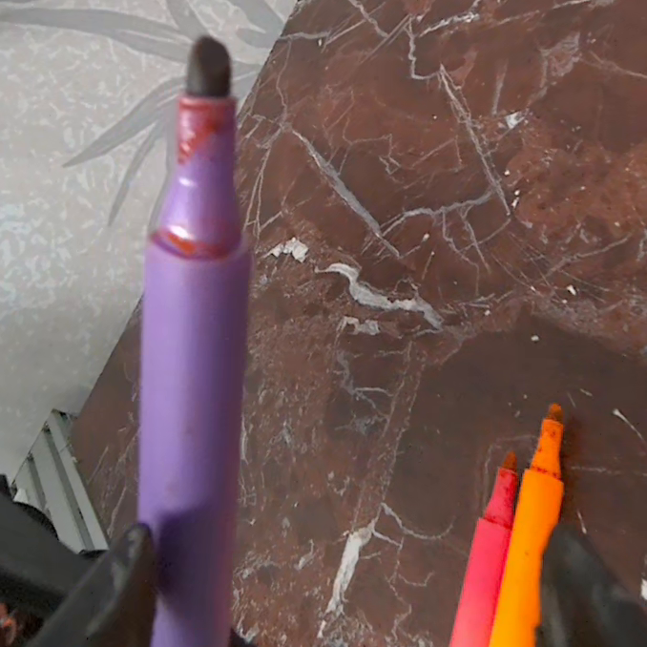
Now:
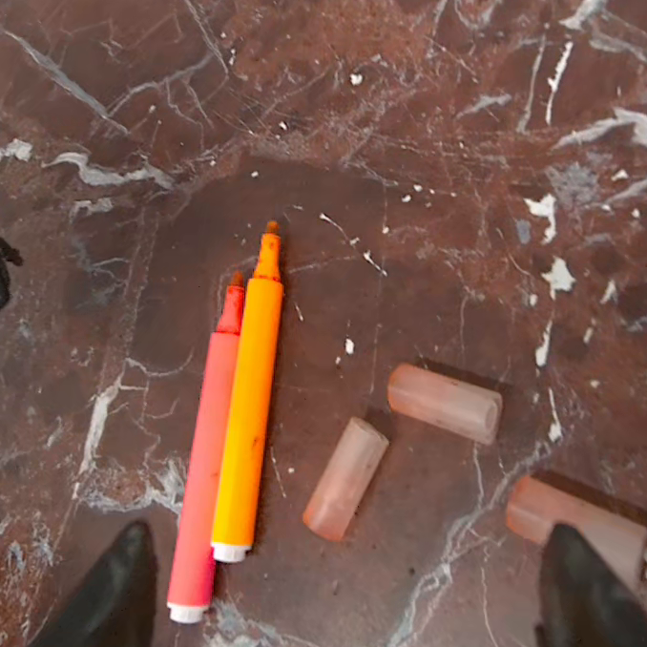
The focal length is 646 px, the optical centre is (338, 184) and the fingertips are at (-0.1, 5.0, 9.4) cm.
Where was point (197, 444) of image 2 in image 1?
[456, 644]
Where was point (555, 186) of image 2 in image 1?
out of view
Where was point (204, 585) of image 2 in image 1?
out of view
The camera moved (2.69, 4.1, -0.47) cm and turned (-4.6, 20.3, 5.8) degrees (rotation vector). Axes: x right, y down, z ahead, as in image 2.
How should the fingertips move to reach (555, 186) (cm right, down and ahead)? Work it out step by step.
In image 1: out of view, so can't triangulate
Estimated depth ~ 22.9 cm
Right of the camera = (x - centre x) * depth / focal length = (555 - 338) * 22.9 / 646 = 7.7 cm
Down from the camera = (y - centre y) * depth / focal length = (186 - 184) * 22.9 / 646 = 0.1 cm
Offset = (right, down, depth) - fingertips = (7.7, 0.1, 22.9) - (-0.1, 5.0, 9.4) = (7.8, -4.9, 13.5) cm
Between the fingers? no
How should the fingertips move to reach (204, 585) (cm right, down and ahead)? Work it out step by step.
In image 1: out of view, so can't triangulate
Estimated depth ~ 23.8 cm
Right of the camera ~ -4.9 cm
Down from the camera ~ 13.8 cm
Offset = (right, down, depth) - fingertips = (-4.9, 13.8, 23.8) - (-0.1, 5.0, 9.4) = (-4.8, 8.8, 14.4) cm
Between the fingers? no
